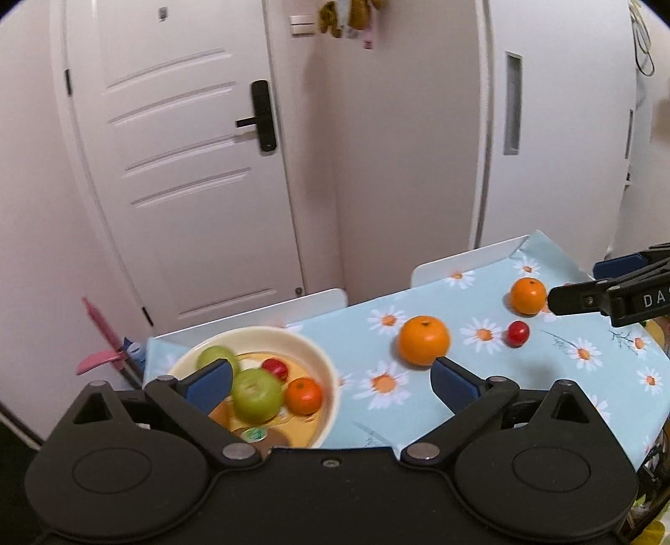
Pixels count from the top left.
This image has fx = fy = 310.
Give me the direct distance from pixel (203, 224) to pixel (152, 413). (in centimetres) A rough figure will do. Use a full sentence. Pixel (152, 413) lies at a distance from pixel (203, 224) of about 119 centimetres.
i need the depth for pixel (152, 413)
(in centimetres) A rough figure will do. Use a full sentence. Measured from the camera, pixel (152, 413) is 8 centimetres away.
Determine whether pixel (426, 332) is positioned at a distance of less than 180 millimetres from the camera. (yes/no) No.
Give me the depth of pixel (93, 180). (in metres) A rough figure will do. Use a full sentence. Looking through the camera, pixel (93, 180) is about 0.87 metres away.
